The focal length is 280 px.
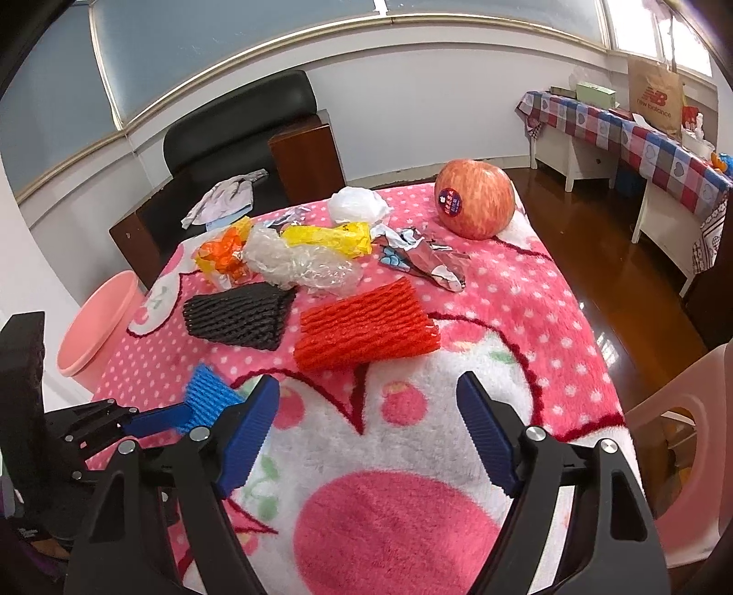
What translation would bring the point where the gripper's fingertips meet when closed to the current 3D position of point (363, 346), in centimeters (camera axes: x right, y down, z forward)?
(-0.3, -0.9, 4.4)

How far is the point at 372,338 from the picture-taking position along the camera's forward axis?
17.5cm

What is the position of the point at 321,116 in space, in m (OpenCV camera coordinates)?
(-0.170, -0.698, 0.884)

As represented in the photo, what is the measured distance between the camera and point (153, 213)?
0.786 metres

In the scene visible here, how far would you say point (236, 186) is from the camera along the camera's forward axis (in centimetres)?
92.4

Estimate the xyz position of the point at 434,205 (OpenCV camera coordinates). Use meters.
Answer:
(0.078, -0.111, 0.307)

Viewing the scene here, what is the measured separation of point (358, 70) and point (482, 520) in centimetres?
158.3

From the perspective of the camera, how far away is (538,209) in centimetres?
113.4

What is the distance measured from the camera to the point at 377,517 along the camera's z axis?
0.380 ft

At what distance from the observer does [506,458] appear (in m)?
0.065

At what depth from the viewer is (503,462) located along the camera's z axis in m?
0.066

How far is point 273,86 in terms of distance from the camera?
3.141ft

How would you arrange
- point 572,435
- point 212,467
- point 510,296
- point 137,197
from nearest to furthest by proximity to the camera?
point 212,467 < point 572,435 < point 510,296 < point 137,197

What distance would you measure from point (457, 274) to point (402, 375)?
86 mm

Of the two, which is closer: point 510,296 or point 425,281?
point 510,296

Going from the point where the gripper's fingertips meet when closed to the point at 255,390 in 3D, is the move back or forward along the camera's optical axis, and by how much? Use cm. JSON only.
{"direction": "back", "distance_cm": 3.0}

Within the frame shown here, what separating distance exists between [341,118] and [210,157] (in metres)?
0.690

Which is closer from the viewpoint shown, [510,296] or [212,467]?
[212,467]

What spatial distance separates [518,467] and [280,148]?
0.824m

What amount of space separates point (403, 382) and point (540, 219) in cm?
127.1

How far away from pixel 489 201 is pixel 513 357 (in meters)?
0.135

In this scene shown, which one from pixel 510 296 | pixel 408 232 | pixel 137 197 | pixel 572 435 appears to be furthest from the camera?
pixel 137 197

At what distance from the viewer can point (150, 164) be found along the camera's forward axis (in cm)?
116.7

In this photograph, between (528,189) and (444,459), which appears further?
(528,189)

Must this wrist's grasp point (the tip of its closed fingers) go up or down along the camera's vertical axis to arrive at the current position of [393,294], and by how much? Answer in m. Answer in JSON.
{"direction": "up", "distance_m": 0.042}

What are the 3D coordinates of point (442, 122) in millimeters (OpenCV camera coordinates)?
(415, -988, 1286)

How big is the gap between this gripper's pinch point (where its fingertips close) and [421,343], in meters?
0.055
